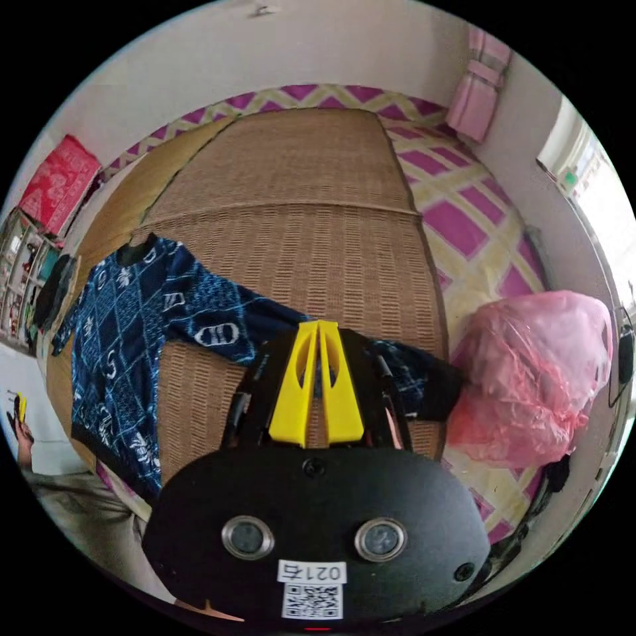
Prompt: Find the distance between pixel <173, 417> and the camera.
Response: Approx. 0.267 metres

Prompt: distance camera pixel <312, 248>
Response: Approx. 0.360 metres

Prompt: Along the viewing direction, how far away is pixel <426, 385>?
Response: Approx. 0.269 metres

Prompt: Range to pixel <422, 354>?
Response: Approx. 0.274 metres

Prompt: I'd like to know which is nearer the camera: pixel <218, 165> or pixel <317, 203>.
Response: Pixel <317, 203>

